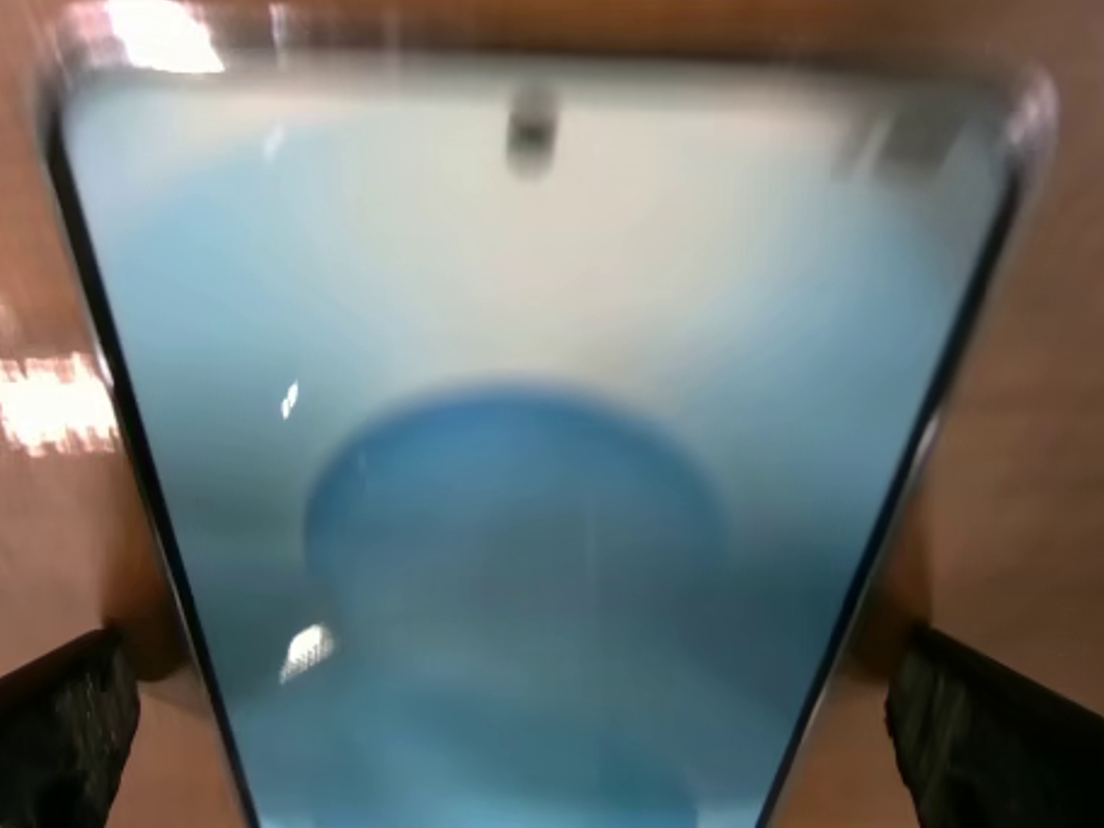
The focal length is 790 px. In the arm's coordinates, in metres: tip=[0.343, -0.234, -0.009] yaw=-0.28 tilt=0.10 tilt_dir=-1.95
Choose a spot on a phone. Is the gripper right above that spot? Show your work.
Phone: pixel (533, 303)
Going straight down, the gripper lands at: (513, 668)
Error right in the image ≈ 0.001 m
Error up in the image ≈ 0.049 m
Image right, in the arm's axes = (cos(yaw), sin(yaw)) = (cos(-0.28), sin(-0.28)) = (0.961, -0.276)
Image up, in the arm's axes = (-sin(yaw), cos(yaw)) = (0.276, 0.961)
Move = error right × image right + error up × image up = 0.001 × (0.961, -0.276) + 0.049 × (0.276, 0.961) = (0.014, 0.047) m
Goal = tip + move = (0.343, -0.234) + (0.014, 0.047) = (0.357, -0.187) m
Distance to move = √(0.014² + 0.047²) = 0.049 m
Lined up (within 0.02 m)? 0.049 ≥ 0.02, so no
